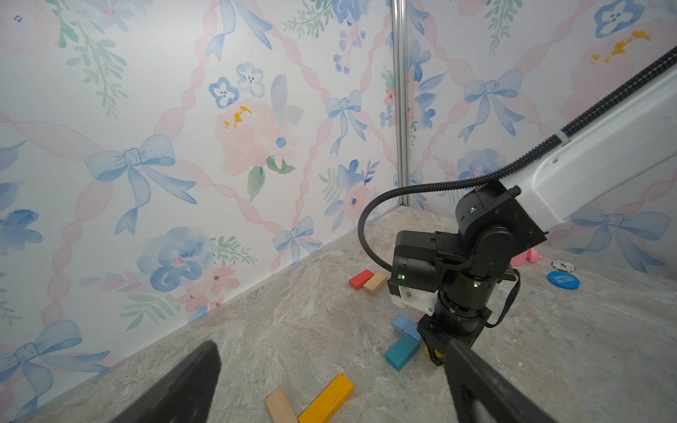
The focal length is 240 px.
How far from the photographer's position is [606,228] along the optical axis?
0.554m

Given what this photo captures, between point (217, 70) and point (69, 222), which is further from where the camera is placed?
point (217, 70)

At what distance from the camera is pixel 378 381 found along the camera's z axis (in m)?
0.389

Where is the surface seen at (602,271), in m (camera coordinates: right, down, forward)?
(0.577, 0.113, 0.507)

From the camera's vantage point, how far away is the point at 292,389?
15.78 inches

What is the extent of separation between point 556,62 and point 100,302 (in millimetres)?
1090

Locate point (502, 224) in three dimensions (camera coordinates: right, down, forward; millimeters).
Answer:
(170, 8, 239)

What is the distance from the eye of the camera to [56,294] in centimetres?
44.4

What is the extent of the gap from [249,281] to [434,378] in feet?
1.641

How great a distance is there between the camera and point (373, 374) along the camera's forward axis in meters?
0.400

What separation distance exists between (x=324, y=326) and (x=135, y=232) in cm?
43.9

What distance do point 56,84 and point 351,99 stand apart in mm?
649

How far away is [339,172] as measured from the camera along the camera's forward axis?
79.5 centimetres

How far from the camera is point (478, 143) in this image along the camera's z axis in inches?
28.16

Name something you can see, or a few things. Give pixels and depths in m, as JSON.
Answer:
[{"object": "blue chip", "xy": [563, 280], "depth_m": 0.498}]

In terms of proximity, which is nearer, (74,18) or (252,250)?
(74,18)

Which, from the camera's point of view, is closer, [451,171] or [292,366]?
[292,366]

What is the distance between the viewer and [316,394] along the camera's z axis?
1.272 feet
